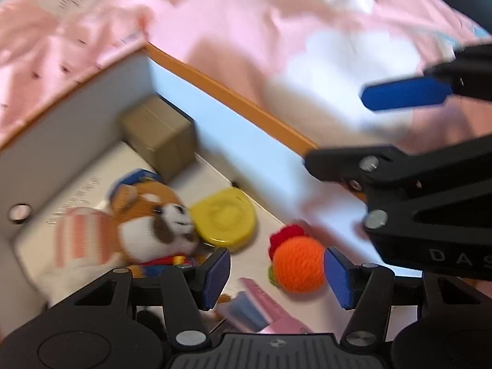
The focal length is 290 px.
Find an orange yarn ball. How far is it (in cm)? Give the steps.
Pixel: (299, 262)
Endpoints: (298, 236), (298, 294)
Apparent size = 294 - 236 = 58 px
True size ≈ 4.2 cm
Distance from the camera = focal length × true size / apparent size = 290 × 4.2 / 58 = 21.0 cm
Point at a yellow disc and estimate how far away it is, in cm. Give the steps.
Pixel: (226, 216)
Endpoints: (200, 236), (254, 206)
Apparent size = √((254 - 200)² + (236 - 206)²) = 62 px
True size ≈ 5.0 cm
Distance from the camera = focal length × true size / apparent size = 290 × 5.0 / 62 = 23.4 cm
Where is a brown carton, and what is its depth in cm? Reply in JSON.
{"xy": [159, 137], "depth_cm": 23.3}
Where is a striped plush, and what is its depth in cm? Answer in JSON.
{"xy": [77, 236], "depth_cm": 16.8}
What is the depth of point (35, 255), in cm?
18.8
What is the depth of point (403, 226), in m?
0.077
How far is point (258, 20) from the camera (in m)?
0.254
